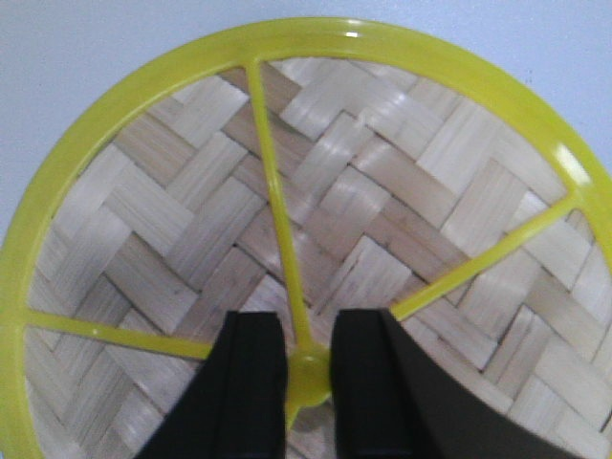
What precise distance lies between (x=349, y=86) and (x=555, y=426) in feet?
0.367

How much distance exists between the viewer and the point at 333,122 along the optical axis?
0.465ft

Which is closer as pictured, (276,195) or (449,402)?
(449,402)

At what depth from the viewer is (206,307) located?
0.133 metres

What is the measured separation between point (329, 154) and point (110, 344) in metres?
0.083

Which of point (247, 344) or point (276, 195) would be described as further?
point (276, 195)

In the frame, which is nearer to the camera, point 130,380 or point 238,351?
point 238,351

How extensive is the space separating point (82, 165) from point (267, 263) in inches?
2.54

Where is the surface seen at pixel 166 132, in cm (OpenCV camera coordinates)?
(-4.2, -2.6, 14.5)

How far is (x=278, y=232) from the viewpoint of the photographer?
0.442 feet

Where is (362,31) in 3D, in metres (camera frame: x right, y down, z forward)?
(0.018, -0.058, 0.146)

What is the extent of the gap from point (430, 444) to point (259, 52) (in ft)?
0.388

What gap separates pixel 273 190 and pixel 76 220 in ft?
0.199

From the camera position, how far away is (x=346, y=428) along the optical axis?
0.082 m

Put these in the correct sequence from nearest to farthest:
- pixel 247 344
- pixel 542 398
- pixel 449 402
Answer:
pixel 449 402 → pixel 247 344 → pixel 542 398

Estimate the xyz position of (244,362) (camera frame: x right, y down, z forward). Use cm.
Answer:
(-1.1, 2.8, 9.2)

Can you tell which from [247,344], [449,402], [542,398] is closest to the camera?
[449,402]

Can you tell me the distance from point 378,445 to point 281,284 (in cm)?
6.1

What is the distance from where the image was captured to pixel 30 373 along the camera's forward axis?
0.140 metres

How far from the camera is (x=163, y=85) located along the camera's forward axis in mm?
146

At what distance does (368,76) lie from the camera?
14.6 cm

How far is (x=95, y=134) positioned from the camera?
0.472 feet

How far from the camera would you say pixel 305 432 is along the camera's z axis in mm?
125
